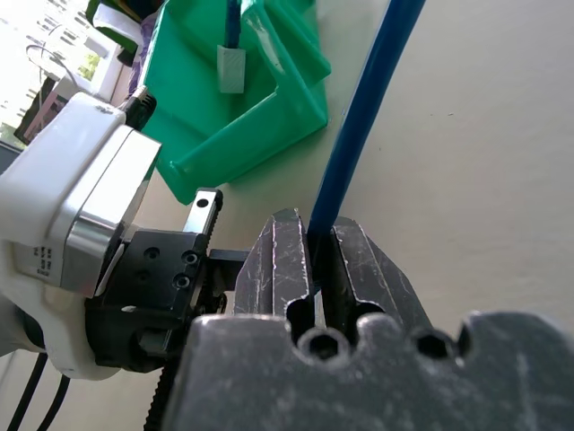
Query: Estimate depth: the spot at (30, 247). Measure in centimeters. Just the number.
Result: 8.1
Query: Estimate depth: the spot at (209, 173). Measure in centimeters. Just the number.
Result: 23.6
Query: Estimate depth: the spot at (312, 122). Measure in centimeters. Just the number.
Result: 20.2
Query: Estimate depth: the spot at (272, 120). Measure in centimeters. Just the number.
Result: 20.2
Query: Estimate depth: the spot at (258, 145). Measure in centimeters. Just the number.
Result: 21.6
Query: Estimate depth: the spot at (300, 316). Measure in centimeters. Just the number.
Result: 6.5
